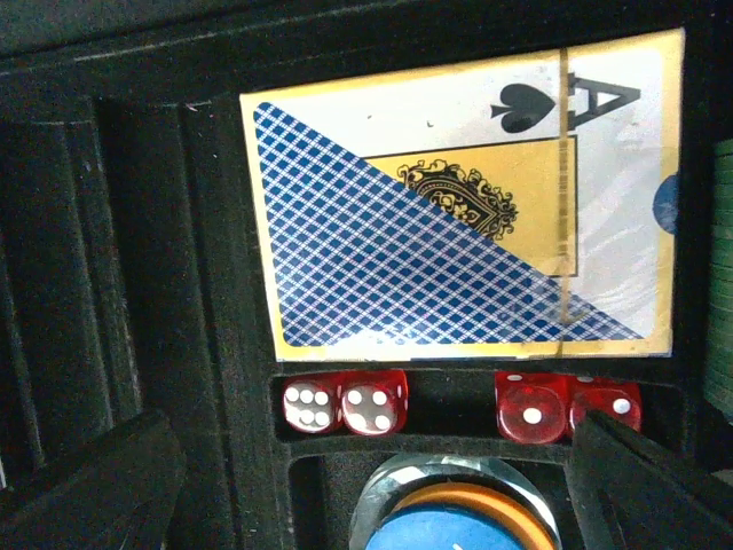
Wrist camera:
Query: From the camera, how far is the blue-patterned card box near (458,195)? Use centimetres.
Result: About 9.6 centimeters
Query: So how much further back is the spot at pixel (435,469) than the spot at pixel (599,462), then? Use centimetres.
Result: About 4.5 centimeters
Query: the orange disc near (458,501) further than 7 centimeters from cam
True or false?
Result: True
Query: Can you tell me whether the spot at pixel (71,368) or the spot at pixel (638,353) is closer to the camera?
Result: The spot at pixel (638,353)
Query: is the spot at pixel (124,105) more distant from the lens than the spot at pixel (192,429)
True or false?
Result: False
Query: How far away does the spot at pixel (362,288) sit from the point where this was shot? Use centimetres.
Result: About 10.5 centimeters
